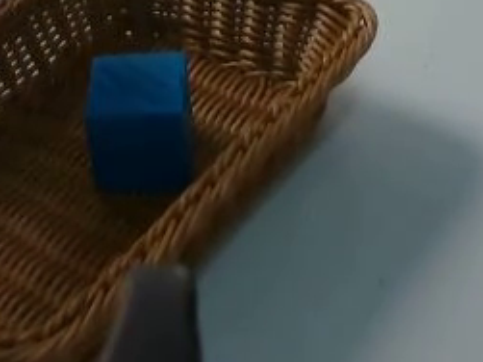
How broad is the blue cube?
Looks like 5.2 centimeters.
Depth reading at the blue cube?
About 57.9 centimeters.
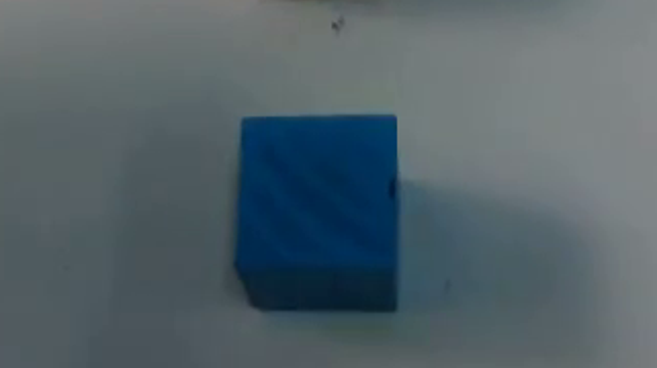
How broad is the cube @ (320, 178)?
Looks like 4.8 centimeters.
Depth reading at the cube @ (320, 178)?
About 38.0 centimeters.
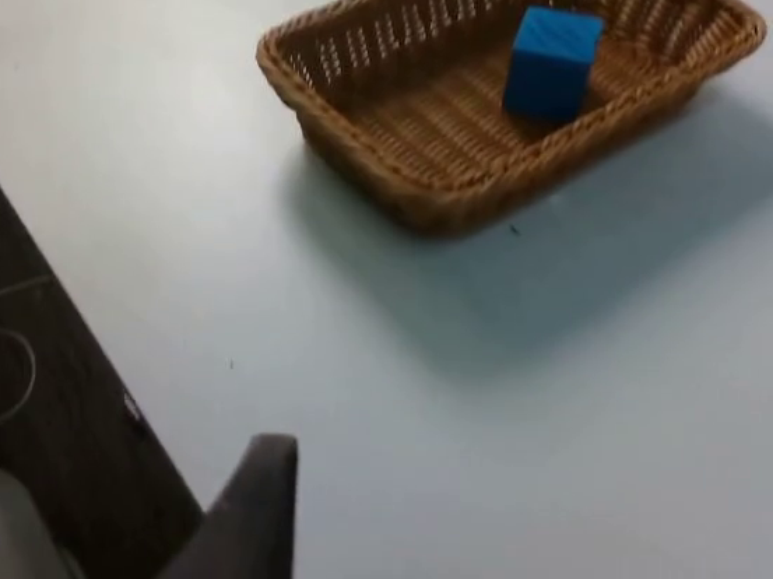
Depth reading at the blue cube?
About 54.1 centimeters.
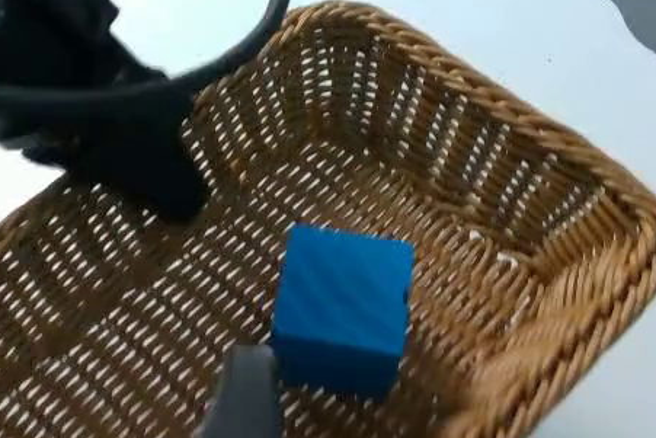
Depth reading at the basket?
About 43.5 centimeters.
